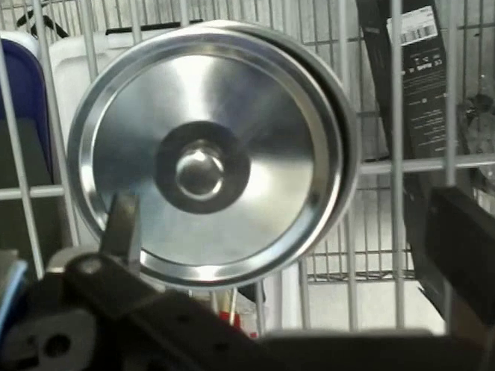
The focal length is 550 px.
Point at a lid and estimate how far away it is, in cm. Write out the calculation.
Location: (207, 131)
Opposite edges: (104, 73), (315, 240)
Size in pixels = sqrt((315 - 104)^2 + (240 - 73)^2) = 269 px
Physical size ≈ 10.5 cm
Distance from the camera = focal length * physical size / size in pixels = 550 * 10.5 / 269 = 21.5 cm
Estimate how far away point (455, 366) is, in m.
0.087
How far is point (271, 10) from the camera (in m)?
0.809
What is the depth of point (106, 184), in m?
0.221
